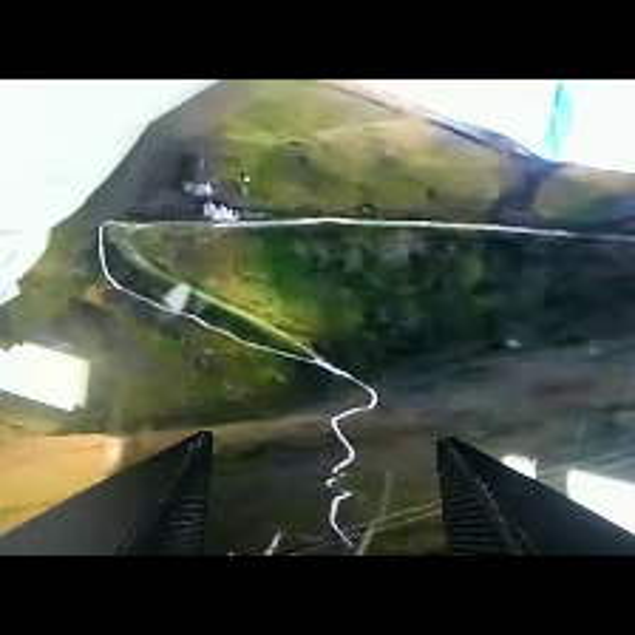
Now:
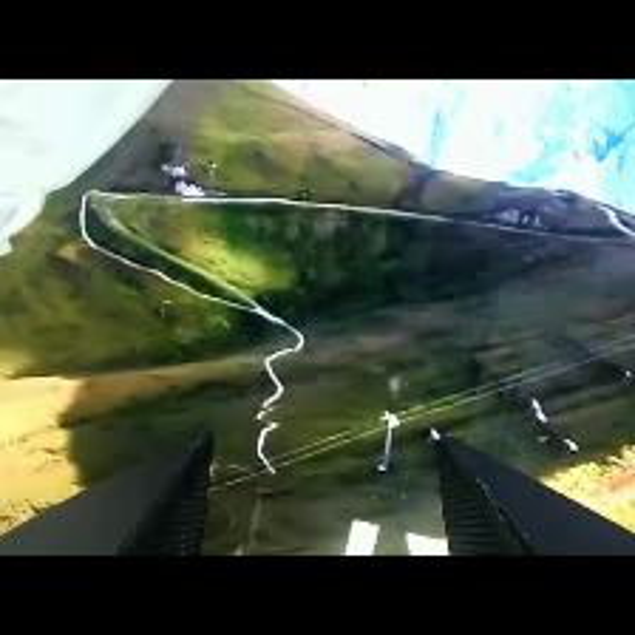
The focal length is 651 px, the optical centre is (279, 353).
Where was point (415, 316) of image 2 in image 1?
[527, 366]
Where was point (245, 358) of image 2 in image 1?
[307, 417]
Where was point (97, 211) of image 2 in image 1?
[118, 245]
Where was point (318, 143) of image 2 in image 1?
[382, 138]
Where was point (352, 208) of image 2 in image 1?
[434, 225]
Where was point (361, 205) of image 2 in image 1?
[446, 220]
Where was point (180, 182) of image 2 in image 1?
[207, 204]
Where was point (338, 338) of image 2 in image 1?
[422, 395]
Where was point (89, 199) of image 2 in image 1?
[106, 232]
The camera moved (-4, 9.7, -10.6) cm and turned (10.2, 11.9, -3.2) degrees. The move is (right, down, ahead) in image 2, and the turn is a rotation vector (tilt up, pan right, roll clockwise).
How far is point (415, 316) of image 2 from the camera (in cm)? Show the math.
In image 1: (527, 366)
Lens distortion: small
With the camera's turn undone = (527, 366) rotated by (-10.2, -11.9, 3.2) degrees = (381, 490)
Disparity in y = 490 - 316 = 174 px
Pixels from centre = 490 - 353 = 137 px
Depth = (focal length × move down - pixels from centre × move ahead) / disparity = (651 × 9.7 - 137 × (-10.6)) / 174 = (6314.7 - (-1452.2)) / 174 = 7766.9 / 174 = 44.6 cm
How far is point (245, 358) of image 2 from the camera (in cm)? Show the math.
In image 1: (307, 417)
Lens distortion: small
With the camera's turn undone = (307, 417) rotated by (-10.2, -11.9, 3.2) degrees = (162, 537)
Disparity in y = 537 - 358 = 179 px
Pixels from centre = 537 - 353 = 184 px
Depth = (focal length × move down - pixels from centre × move ahead) / disparity = (651 × 9.7 - 184 × (-10.6)) / 179 = (6314.7 - (-1950.4)) / 179 = 8265.1 / 179 = 46.2 cm
